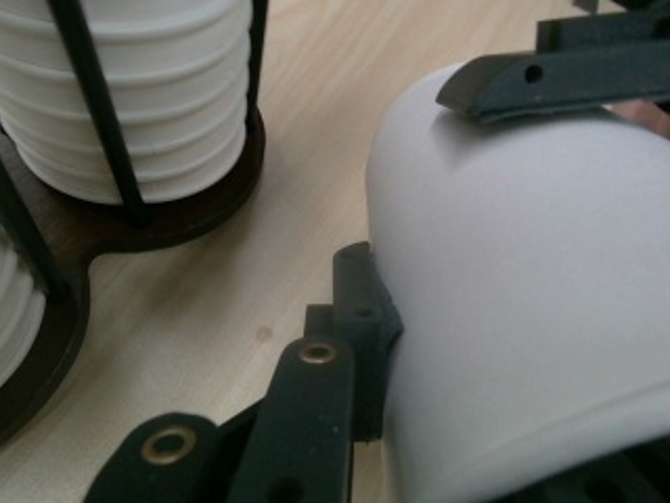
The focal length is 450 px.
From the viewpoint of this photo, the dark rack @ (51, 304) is 0.15m away.
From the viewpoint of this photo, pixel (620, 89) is 0.09m away.
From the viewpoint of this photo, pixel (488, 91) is 0.09m away.
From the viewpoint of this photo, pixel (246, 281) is 0.18m away.
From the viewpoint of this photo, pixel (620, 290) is 0.06m away.
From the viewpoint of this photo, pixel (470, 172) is 0.09m away.
